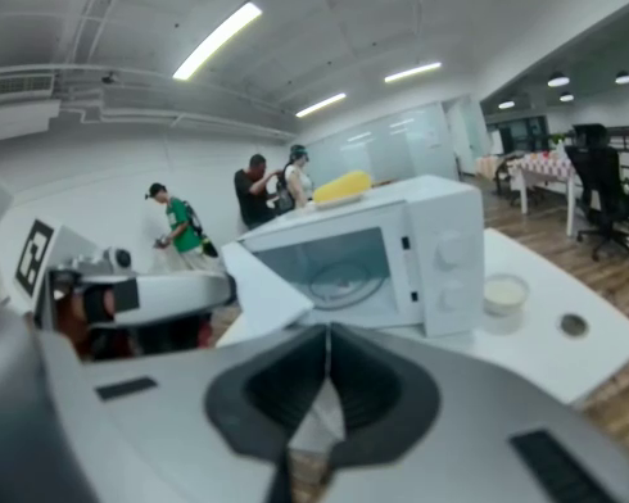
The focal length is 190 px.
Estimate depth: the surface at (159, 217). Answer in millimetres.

2460

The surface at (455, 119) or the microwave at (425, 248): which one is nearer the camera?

microwave at (425, 248)

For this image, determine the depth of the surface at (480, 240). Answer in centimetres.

20.6

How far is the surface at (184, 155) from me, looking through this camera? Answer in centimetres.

276.4

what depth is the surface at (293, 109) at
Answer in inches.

180.0

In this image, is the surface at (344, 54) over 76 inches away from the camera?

yes

